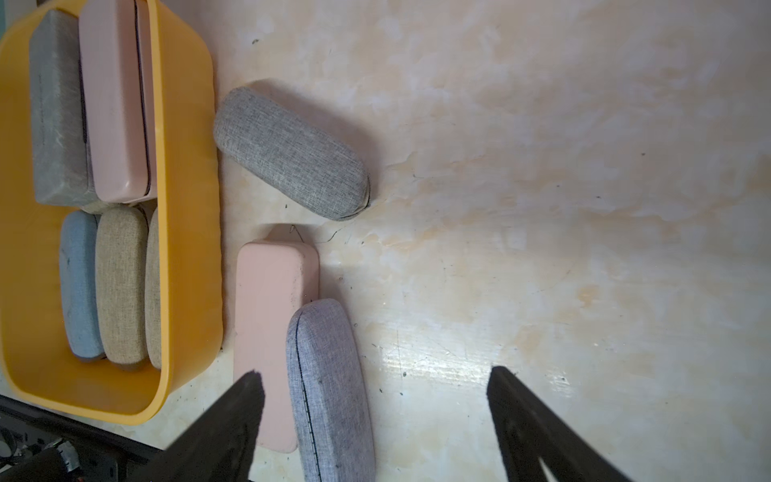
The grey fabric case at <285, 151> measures 5.5cm across.
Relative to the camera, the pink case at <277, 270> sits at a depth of 22.9cm.
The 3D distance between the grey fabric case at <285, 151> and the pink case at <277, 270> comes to 9.2cm.
